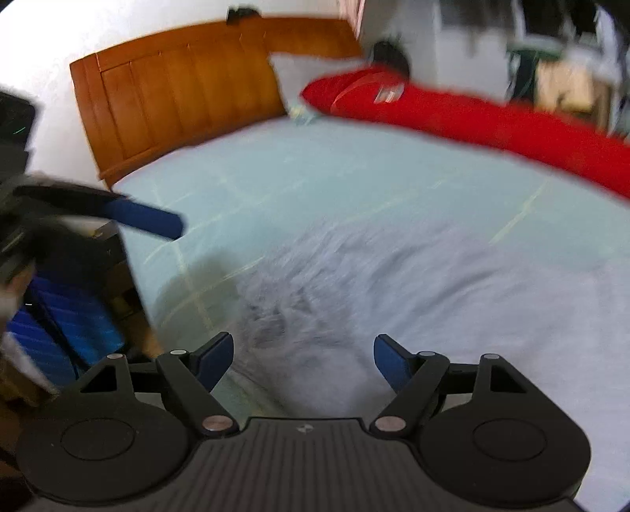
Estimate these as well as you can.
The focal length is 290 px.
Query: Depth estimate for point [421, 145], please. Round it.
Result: 0.72 metres.
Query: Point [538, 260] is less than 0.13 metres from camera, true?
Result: No.
